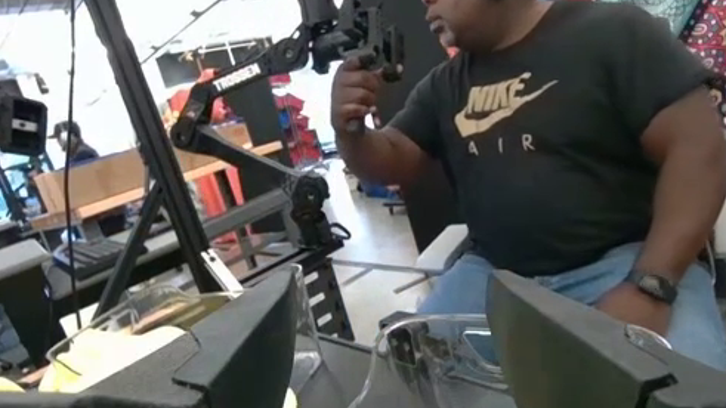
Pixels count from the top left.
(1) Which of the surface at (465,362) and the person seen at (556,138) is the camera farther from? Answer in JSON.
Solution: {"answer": "person seen at (556,138)"}
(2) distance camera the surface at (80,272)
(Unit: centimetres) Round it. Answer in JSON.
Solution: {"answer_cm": 105}
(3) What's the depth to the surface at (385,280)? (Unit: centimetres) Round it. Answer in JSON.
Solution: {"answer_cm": 294}
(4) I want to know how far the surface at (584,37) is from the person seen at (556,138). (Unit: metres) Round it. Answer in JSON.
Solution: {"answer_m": 0.14}
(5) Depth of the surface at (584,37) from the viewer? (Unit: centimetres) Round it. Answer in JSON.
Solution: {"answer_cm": 68}
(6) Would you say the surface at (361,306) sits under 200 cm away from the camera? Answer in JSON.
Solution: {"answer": false}
